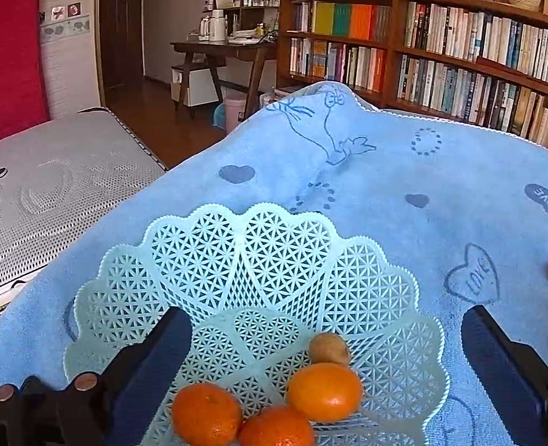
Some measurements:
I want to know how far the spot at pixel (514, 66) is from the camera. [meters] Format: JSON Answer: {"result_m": 0.931}
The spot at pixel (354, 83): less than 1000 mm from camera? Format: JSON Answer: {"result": false}
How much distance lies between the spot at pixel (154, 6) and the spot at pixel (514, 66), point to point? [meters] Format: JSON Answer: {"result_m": 4.866}
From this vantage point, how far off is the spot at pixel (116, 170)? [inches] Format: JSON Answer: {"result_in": 49.5}
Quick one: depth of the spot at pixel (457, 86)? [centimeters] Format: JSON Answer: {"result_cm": 117.3}
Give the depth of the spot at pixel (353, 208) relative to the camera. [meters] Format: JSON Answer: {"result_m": 0.347}
